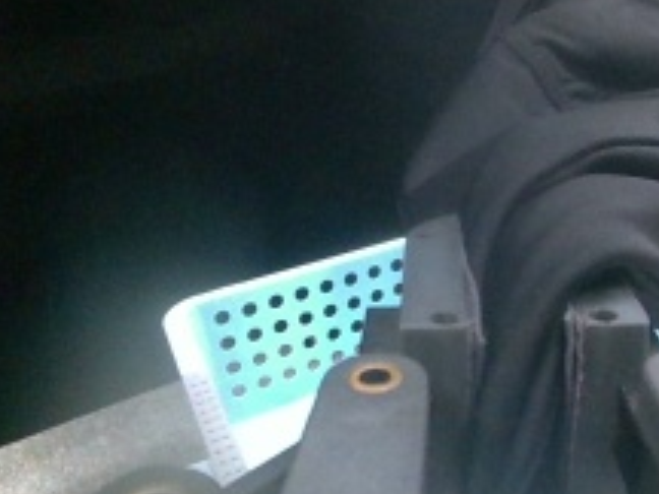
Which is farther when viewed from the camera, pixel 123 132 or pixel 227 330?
pixel 123 132

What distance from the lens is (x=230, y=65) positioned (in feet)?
3.320

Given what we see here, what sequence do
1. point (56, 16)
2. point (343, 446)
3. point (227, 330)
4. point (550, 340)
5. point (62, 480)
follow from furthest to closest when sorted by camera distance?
point (62, 480) → point (56, 16) → point (227, 330) → point (550, 340) → point (343, 446)

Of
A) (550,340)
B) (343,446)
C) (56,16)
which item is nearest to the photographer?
(343,446)

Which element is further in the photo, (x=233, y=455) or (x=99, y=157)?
(x=99, y=157)

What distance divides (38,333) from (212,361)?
34.26 inches

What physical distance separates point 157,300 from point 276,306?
2.711 ft

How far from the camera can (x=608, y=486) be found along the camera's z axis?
0.080 meters

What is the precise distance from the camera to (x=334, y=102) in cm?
107.0

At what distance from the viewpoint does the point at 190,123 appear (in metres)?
1.035

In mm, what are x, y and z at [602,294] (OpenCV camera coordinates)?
(36, 6, 83)

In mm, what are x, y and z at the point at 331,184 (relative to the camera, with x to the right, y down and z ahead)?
(7, -105, 1127)

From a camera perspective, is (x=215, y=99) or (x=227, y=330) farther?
(x=215, y=99)

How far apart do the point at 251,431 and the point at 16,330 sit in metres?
0.867

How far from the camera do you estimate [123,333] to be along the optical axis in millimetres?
1197

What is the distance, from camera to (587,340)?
76 mm

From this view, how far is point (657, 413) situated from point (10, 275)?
1.143 metres

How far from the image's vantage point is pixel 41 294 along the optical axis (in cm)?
111.5

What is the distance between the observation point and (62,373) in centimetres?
119.5

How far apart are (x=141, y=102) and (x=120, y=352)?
1.486 ft

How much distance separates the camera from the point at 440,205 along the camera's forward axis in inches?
5.10

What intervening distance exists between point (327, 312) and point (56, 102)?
0.734 m

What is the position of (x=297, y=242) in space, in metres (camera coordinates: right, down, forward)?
(-0.050, -0.008, 1.161)
